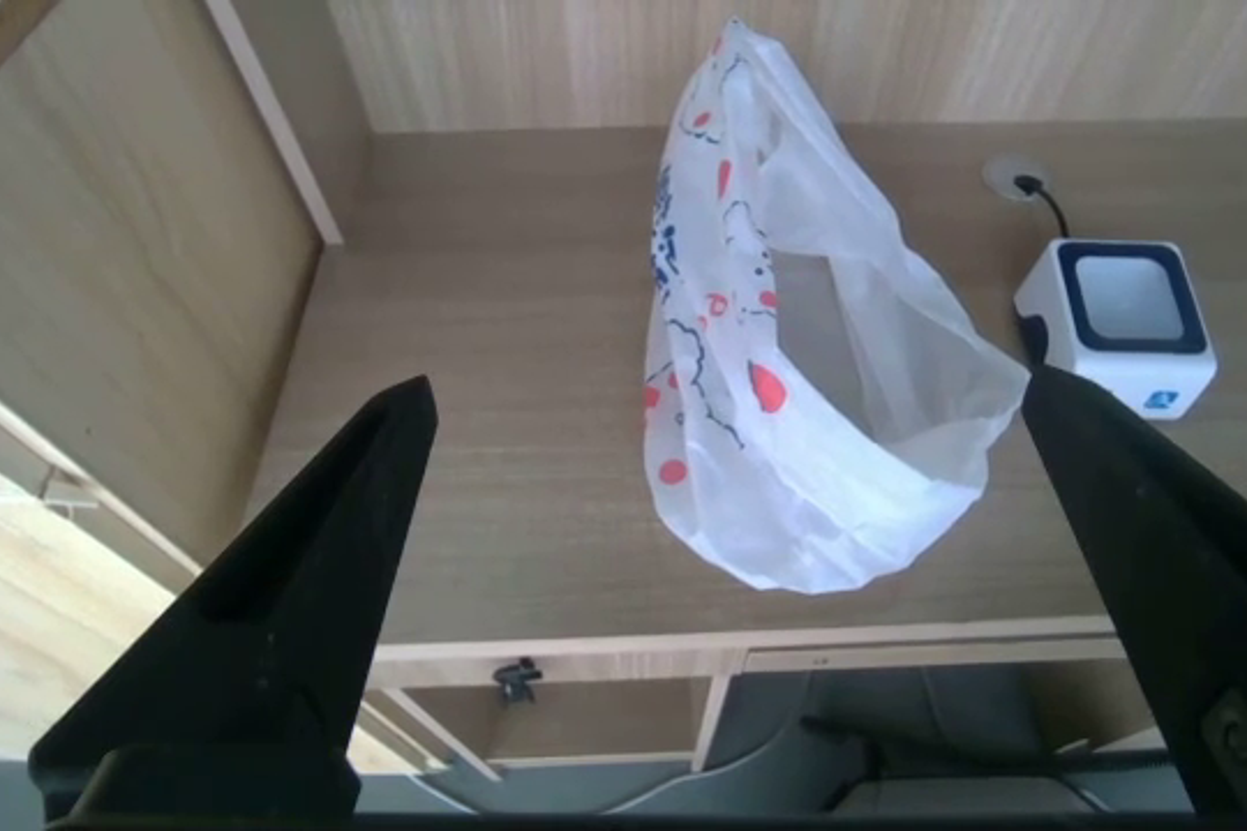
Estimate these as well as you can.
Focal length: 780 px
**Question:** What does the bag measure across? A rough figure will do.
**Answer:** Roughly 26 centimeters.

